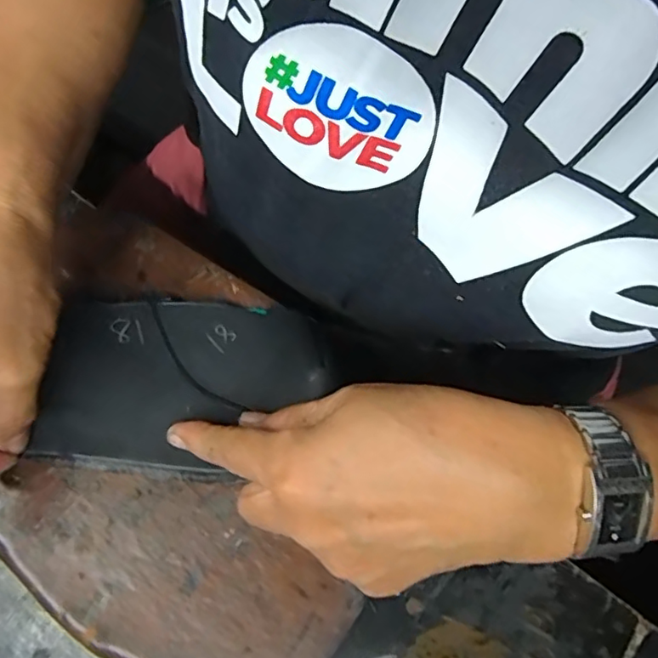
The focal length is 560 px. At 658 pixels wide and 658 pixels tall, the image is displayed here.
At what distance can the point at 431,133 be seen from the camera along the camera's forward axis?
0.636 feet

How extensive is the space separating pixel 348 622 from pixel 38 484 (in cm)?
16.0

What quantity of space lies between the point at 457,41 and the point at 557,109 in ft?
0.121

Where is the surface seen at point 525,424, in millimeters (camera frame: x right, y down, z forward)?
(67, 32, 197)

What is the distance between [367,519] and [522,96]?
0.148 m

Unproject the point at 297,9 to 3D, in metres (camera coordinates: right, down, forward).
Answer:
(-0.010, -0.100, 0.169)

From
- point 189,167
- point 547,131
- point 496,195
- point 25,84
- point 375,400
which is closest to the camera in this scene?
point 547,131

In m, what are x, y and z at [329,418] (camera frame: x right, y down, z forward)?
(0.000, 0.034, 0.216)

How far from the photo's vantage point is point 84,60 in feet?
0.842

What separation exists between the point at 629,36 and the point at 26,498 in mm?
302

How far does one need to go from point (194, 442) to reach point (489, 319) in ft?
0.460

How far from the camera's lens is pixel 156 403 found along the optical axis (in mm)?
279

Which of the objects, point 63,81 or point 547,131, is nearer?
point 547,131

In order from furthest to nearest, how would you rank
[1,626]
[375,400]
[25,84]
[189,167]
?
[189,167] → [1,626] → [25,84] → [375,400]

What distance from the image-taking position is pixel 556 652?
0.896 ft

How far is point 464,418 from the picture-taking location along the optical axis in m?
0.199

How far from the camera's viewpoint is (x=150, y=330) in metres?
0.287

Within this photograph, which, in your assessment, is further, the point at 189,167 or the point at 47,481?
the point at 189,167

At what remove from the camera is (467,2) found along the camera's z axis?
0.159m

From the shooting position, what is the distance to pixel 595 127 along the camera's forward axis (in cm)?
15.4

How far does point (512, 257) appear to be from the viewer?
195mm

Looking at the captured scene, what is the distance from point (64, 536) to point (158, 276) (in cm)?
13.6

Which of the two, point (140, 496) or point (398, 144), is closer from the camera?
point (398, 144)
